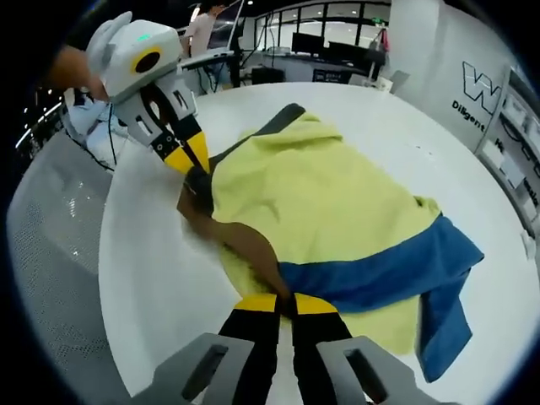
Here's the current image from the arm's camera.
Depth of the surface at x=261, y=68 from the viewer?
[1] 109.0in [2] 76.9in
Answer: [2] 76.9in
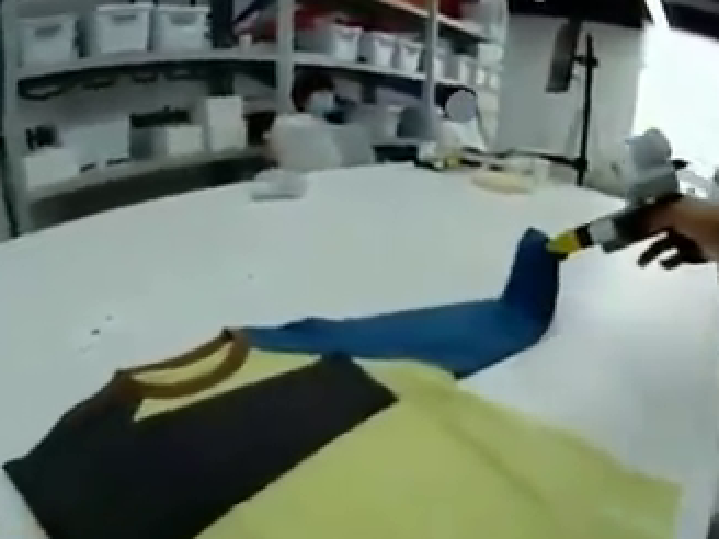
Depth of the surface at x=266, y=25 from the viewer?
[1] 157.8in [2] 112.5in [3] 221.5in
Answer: [2] 112.5in
